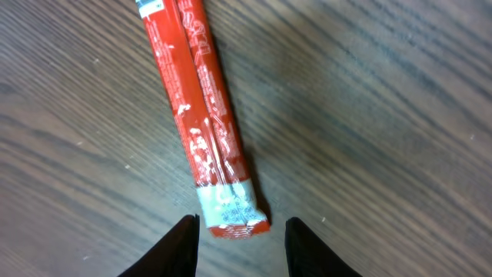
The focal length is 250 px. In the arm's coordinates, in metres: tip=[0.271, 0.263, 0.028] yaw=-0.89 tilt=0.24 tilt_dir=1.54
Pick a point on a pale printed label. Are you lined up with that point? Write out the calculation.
Pale printed label: at (227, 201)
Going straight down, the gripper lands at: (253, 195)
Offset right in the image ≈ -0.013 m
Offset up in the image ≈ -0.003 m
Image right, in the arm's axes = (cos(yaw), sin(yaw)) = (cos(-0.89), sin(-0.89)) = (0.629, -0.777)
Image up, in the arm's axes = (-sin(yaw), cos(yaw)) = (0.777, 0.629)
Move = offset right × image right + offset up × image up = -0.013 × (0.629, -0.777) + (-0.003) × (0.777, 0.629) = (-0.011, 0.008) m
Goal = tip + move = (0.271, 0.263) + (-0.011, 0.008) = (0.260, 0.271) m
Length of the move = √((-0.011)² + 0.008²) = 0.014 m
Lined up (within 0.02 m)? 0.014 < 0.02, so yes
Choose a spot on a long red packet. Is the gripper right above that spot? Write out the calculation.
Long red packet: at (177, 26)
Going straight down, the gripper lands at: (253, 195)
Offset right in the image ≈ -0.035 m
Offset up in the image ≈ 0.076 m
Image right, in the arm's axes = (cos(yaw), sin(yaw)) = (cos(-0.89), sin(-0.89)) = (0.629, -0.777)
Image up, in the arm's axes = (-sin(yaw), cos(yaw)) = (0.777, 0.629)
Move = offset right × image right + offset up × image up = -0.035 × (0.629, -0.777) + 0.076 × (0.777, 0.629) = (0.037, 0.075) m
Goal = tip + move = (0.271, 0.263) + (0.037, 0.075) = (0.308, 0.338) m
Length of the move = √(0.037² + 0.075²) = 0.084 m
Lined up (within 0.02 m)? 0.084 ≥ 0.02, so no
